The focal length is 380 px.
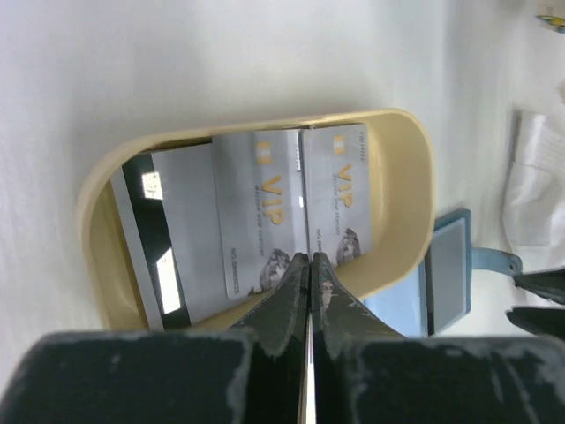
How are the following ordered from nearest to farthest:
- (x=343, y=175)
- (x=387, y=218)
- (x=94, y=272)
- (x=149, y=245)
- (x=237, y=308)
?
(x=94, y=272)
(x=149, y=245)
(x=237, y=308)
(x=343, y=175)
(x=387, y=218)

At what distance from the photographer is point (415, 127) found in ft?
0.702

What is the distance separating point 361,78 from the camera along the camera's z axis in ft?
0.780

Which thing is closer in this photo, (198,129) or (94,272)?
(94,272)

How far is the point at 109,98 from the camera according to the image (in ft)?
0.545

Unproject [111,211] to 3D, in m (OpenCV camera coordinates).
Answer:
(-0.071, 0.000, 0.166)

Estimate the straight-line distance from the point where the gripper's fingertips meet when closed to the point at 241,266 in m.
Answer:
0.062

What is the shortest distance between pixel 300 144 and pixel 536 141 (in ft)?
0.856

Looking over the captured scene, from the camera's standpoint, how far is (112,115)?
168 mm

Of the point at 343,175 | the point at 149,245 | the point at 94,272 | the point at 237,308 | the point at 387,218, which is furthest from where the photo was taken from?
the point at 387,218

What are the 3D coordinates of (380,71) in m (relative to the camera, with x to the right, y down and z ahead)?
(0.065, -0.092, 0.245)

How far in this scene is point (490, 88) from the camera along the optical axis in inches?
12.48

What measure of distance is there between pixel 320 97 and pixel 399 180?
0.074m

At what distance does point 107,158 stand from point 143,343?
14.8 cm

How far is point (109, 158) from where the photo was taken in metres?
0.164

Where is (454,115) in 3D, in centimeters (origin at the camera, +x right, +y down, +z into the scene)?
(13.8, -7.8, 29.5)

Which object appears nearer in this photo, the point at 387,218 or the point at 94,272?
the point at 94,272

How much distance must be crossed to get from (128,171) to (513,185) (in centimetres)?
33.9

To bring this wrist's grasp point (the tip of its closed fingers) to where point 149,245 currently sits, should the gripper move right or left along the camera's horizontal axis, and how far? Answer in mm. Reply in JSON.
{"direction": "left", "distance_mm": 70}

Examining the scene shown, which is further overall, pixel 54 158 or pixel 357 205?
pixel 357 205

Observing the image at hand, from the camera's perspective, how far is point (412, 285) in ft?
0.924

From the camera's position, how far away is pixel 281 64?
20.6cm

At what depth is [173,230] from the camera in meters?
0.179

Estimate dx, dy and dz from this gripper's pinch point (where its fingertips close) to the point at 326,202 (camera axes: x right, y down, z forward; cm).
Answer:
(1.5, -2.5, 7.4)

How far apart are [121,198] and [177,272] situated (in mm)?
43

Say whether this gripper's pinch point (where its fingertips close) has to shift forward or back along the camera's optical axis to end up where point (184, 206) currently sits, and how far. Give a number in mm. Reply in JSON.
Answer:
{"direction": "forward", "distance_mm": 31}

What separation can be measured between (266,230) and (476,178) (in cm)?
22.2
